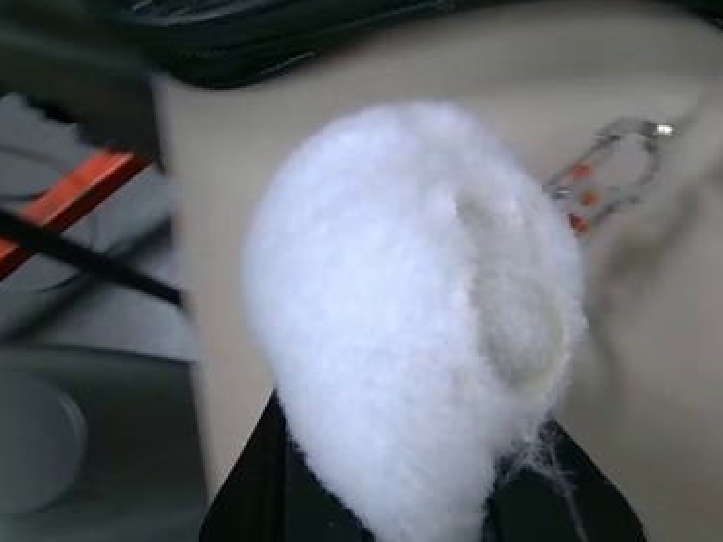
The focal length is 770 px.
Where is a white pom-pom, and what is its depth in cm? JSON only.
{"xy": [412, 273], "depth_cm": 6.5}
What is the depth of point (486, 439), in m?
0.07
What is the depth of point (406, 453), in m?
0.06
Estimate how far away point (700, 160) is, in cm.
13.8
